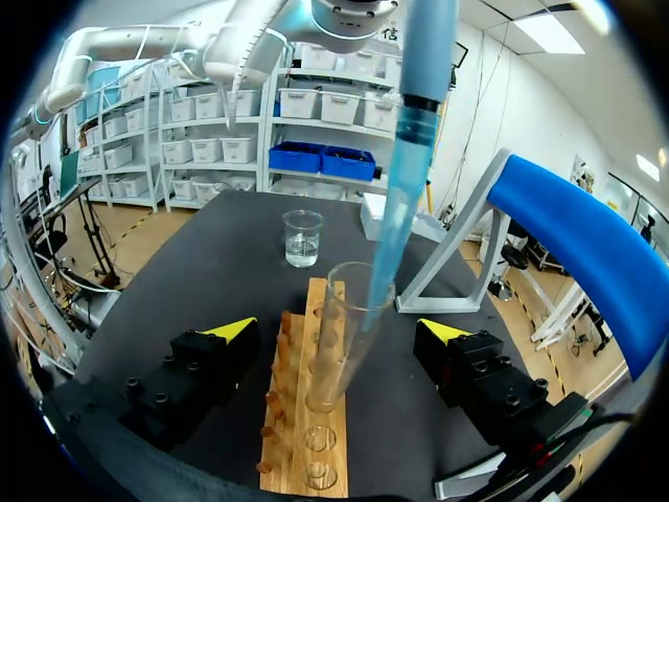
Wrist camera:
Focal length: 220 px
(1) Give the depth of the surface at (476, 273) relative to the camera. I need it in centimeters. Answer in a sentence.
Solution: I'd estimate 180.6 centimetres.
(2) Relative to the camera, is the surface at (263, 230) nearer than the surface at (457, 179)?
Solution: Yes.
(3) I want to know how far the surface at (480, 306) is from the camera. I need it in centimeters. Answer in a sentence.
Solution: That's 34.7 centimetres.
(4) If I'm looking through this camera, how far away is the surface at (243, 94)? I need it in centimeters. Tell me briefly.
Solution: Around 135.1 centimetres.
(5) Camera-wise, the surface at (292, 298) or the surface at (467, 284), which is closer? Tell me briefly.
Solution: Looks like the surface at (292, 298).
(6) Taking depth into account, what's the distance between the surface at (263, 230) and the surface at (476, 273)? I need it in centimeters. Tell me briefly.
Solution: Just about 201.4 centimetres.
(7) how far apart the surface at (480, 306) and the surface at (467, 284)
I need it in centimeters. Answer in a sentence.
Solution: I'd say 6.8 centimetres.
